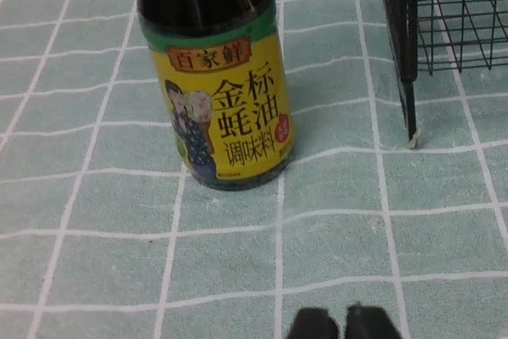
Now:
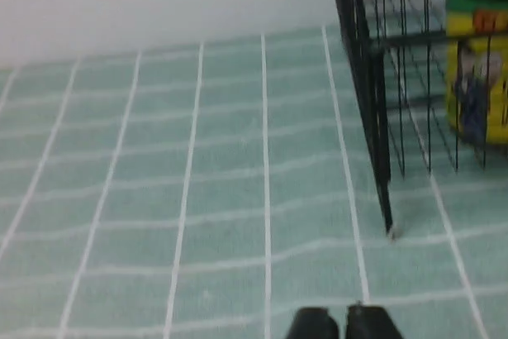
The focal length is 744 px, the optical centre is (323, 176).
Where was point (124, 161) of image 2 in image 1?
[130, 57]
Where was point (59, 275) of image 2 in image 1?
[60, 175]
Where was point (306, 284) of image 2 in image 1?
[322, 193]
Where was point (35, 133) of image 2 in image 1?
[37, 27]
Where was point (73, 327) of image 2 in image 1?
[73, 229]
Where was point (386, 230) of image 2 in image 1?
[409, 138]
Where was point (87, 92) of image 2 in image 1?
out of view
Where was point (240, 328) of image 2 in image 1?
[251, 236]
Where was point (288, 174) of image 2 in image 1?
[305, 76]
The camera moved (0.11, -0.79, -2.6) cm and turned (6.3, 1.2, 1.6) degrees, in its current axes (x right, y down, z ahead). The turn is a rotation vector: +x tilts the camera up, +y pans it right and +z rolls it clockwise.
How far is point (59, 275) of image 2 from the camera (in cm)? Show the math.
Match in image 1: (60, 175)
Lens distortion: small
With the camera's turn undone = (60, 175) rotated by (-6.3, -1.2, -1.6) degrees = (42, 265)
Shift in x = 42 - 59 = -17 px
Pixels from centre = 42 - 323 = -281 px
Depth = (focal length * move right - pixels from centre * move ahead) / shift = (744 * 0.11 - (-281) * (-2.6)) / (-17) = (81.84 - 730.6) / (-17) = -648.76 / (-17) = 38.2 cm
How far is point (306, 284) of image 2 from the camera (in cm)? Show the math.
Match in image 1: (322, 193)
Lens distortion: small
With the camera's turn undone = (322, 193) rotated by (-6.3, -1.2, -1.6) degrees = (308, 276)
Shift in y = 276 - 284 = -8 px, too small to triangulate
Estimated depth ≈ 36.0 cm
